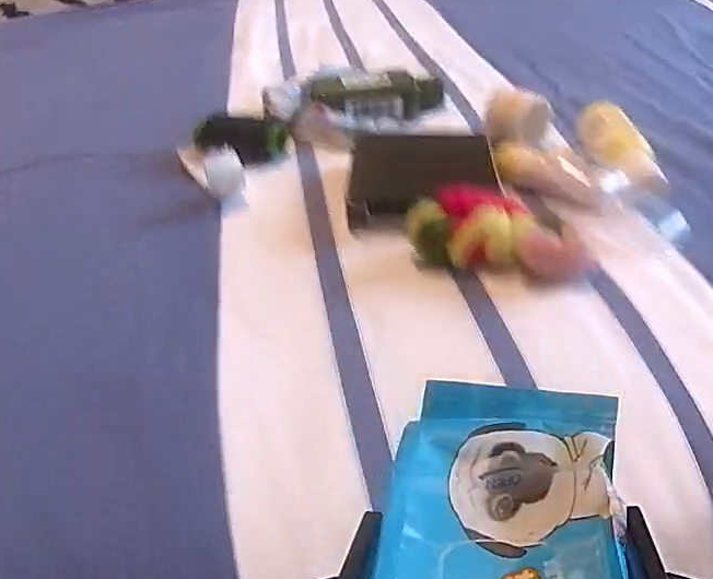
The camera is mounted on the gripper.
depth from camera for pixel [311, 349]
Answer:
It's 244 mm away.
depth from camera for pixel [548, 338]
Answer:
It's 236 mm away.
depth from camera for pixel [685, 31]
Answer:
It's 660 mm away.
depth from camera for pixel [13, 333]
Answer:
It's 265 mm away.
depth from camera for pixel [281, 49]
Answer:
It's 559 mm away.
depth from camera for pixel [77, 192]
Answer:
It's 364 mm away.
